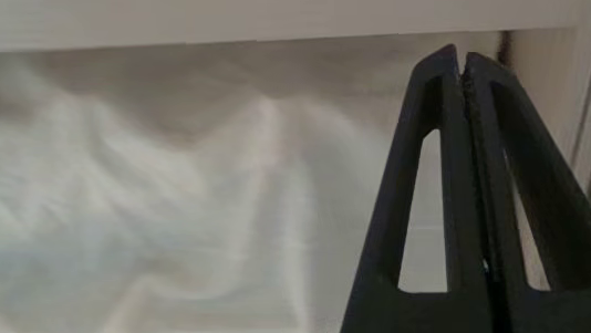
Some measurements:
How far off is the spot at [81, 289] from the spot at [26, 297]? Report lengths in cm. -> 5.6 cm
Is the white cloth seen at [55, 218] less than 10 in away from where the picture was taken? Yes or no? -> no
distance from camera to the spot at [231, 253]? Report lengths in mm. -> 746 mm
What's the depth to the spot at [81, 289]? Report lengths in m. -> 0.814 m
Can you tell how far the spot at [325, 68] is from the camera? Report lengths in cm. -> 68.3 cm
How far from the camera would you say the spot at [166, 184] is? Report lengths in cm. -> 72.0 cm
